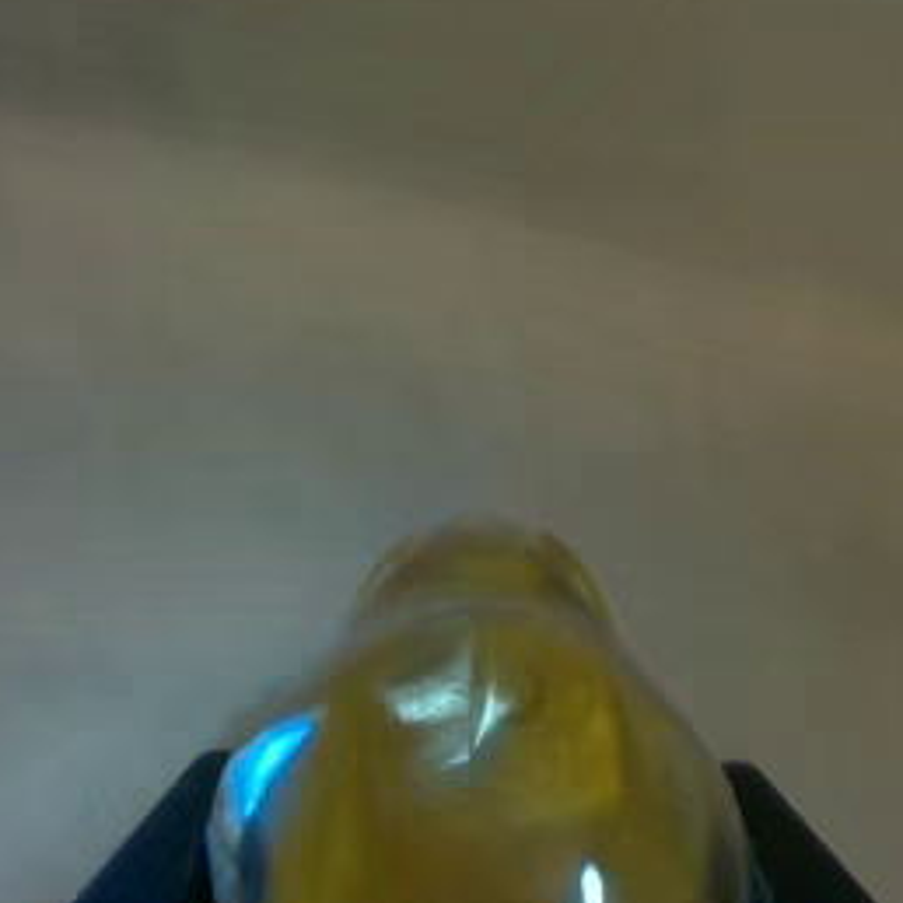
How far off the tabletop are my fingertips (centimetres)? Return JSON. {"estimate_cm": 17.1}
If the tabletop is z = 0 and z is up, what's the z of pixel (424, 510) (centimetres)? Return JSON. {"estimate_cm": 0.0}
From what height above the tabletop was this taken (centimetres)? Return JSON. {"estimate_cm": 26.8}
